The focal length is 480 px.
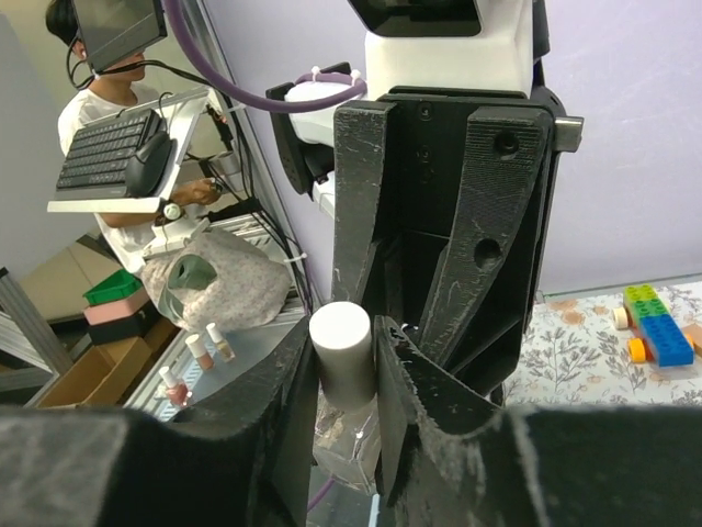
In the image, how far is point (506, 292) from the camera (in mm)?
169

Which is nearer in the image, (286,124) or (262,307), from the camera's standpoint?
(286,124)

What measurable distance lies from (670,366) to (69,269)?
10.039ft

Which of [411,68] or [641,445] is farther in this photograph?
[411,68]

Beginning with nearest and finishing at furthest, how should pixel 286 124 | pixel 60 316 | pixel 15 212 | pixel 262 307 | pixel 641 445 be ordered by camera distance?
pixel 641 445 → pixel 286 124 → pixel 262 307 → pixel 15 212 → pixel 60 316

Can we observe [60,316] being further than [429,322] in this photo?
Yes

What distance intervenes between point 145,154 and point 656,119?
697mm

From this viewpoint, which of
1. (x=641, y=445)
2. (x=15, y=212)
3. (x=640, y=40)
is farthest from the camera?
(x=15, y=212)

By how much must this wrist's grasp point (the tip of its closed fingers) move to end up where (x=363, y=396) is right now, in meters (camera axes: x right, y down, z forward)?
(0.005, 0.017, -0.017)

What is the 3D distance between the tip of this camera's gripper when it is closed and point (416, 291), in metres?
0.054

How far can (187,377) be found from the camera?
79.3 cm

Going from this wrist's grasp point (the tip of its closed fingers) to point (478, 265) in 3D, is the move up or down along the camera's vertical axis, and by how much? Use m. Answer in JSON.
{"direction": "up", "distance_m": 0.019}

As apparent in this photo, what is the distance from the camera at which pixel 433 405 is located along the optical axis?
0.078m

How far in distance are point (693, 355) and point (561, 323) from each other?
0.153 metres

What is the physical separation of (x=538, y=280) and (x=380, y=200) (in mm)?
71

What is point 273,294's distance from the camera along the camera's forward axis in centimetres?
87.5

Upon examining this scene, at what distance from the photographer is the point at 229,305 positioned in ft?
2.714

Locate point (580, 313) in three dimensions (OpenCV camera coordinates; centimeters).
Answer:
(31.6, 6.9, 65.0)

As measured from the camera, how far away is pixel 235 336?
2.845ft

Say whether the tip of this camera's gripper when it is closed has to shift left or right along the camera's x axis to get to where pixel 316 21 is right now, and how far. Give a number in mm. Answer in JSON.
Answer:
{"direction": "left", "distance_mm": 45}

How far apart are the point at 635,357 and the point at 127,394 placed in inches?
82.39

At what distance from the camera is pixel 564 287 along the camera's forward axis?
0.780 meters

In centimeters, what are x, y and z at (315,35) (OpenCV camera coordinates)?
(-4.9, -31.1, 64.8)

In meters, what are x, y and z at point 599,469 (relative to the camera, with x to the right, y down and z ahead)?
(0.016, 0.013, 0.031)

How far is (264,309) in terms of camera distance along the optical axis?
86.8 centimetres

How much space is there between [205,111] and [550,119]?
26.29 inches

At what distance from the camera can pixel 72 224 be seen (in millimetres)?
2336
